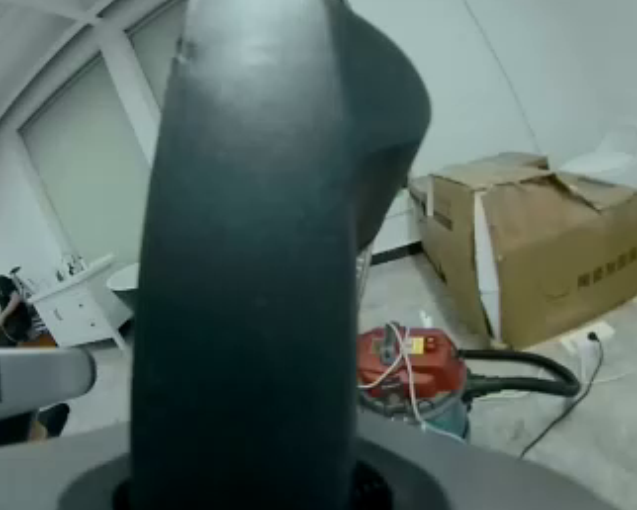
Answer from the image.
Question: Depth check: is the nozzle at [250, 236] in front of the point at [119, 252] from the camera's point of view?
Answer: Yes.

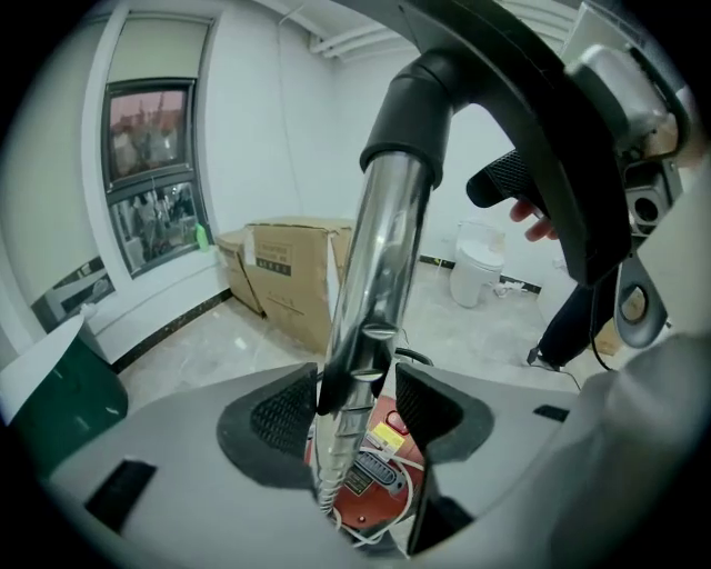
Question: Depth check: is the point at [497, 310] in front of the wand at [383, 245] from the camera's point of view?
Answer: No.

